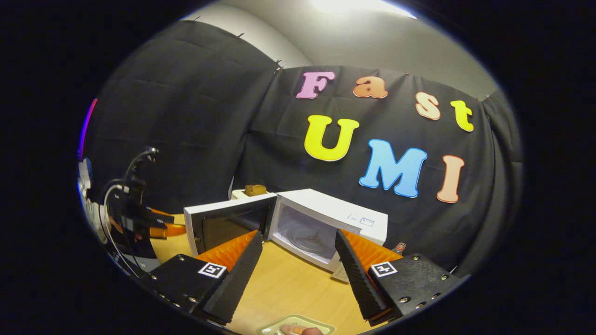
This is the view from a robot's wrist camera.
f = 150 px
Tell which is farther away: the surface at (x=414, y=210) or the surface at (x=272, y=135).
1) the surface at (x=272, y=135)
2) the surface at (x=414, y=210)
1

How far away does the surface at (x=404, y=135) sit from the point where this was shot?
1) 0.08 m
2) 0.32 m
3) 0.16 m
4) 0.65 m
4

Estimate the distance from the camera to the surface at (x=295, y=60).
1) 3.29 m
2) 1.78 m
2

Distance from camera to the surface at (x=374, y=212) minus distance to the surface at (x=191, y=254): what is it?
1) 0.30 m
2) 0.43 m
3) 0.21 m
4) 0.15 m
3

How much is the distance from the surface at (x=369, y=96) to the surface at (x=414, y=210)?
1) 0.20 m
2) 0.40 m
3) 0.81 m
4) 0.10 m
3

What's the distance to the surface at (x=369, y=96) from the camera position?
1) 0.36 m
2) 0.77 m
2

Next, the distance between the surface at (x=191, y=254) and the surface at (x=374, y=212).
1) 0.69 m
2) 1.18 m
1

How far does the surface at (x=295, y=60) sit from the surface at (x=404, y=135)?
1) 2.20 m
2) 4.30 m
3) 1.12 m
1

